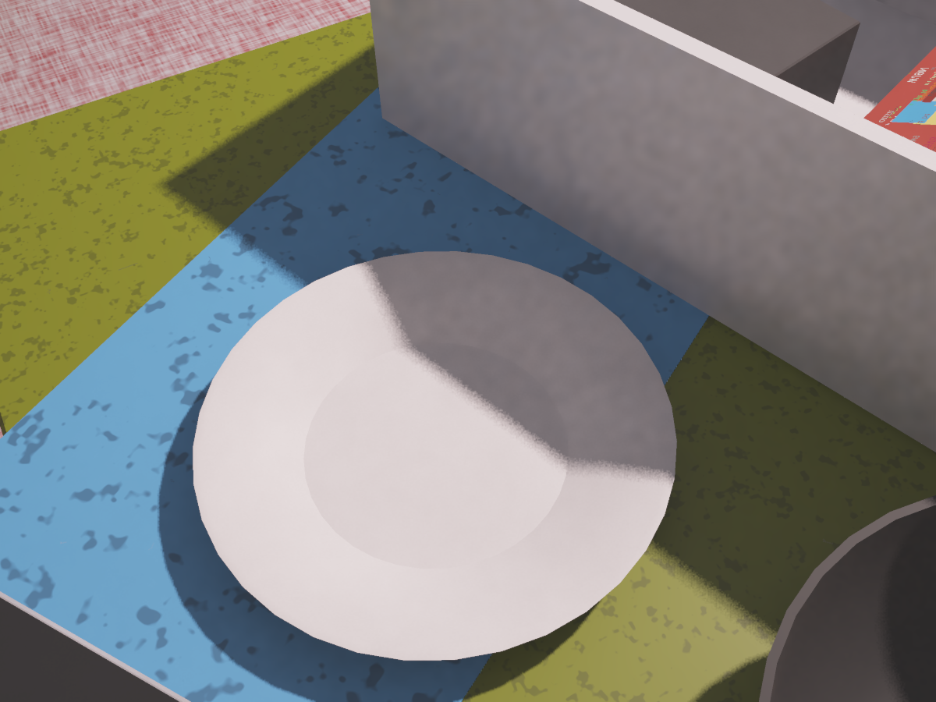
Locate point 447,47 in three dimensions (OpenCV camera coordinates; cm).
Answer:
(-0.9, -13.5, 45.6)

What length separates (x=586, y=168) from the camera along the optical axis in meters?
0.44

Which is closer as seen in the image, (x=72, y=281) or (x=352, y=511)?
(x=352, y=511)

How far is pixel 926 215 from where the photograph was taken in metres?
0.34

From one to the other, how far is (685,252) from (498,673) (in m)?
0.19

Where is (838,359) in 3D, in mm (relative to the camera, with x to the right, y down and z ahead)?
(147, 4, 406)

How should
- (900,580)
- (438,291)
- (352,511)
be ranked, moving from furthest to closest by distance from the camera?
(438,291) → (352,511) → (900,580)

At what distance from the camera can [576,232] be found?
0.47 m

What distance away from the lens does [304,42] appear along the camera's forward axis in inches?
22.50

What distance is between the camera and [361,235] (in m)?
0.48

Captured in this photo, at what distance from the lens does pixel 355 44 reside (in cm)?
56.9

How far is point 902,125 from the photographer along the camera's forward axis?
1.333 feet

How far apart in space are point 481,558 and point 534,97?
0.641 ft

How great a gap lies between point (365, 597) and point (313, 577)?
20 millimetres

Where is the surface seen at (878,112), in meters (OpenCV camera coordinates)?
(0.169, -0.098, 0.422)

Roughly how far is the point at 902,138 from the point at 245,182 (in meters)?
0.30

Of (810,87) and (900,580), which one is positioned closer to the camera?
(900,580)

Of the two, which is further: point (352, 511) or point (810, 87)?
point (810, 87)

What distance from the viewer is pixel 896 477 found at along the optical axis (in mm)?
395

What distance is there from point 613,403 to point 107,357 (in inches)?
8.44

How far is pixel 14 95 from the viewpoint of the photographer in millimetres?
1682

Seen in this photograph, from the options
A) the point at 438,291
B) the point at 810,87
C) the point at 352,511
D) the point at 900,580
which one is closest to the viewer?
the point at 900,580

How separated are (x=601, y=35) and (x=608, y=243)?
104 millimetres
